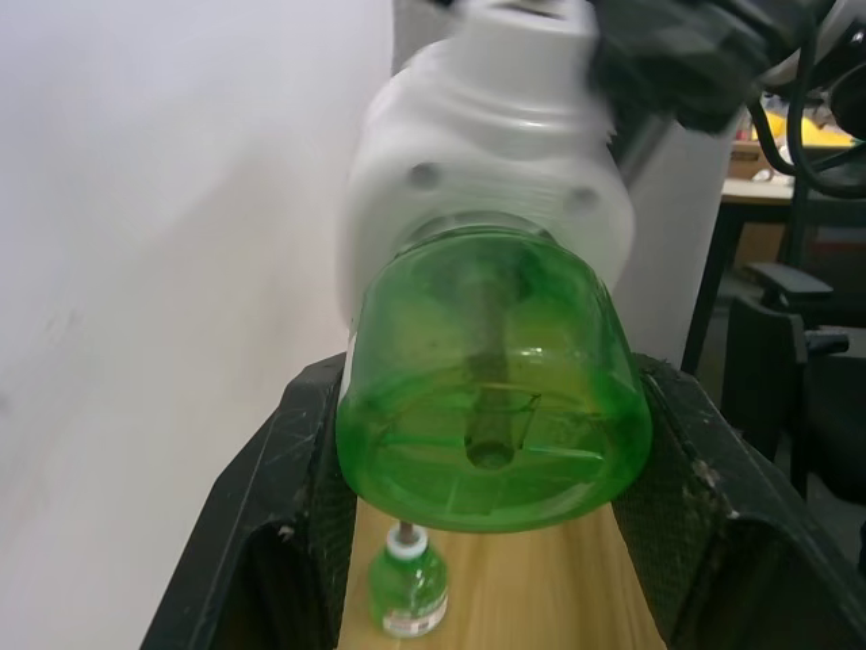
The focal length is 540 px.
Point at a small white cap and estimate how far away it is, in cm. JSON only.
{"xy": [403, 551], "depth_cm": 27.3}
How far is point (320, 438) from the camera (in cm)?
6.7
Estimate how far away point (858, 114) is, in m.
0.24
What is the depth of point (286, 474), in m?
0.06
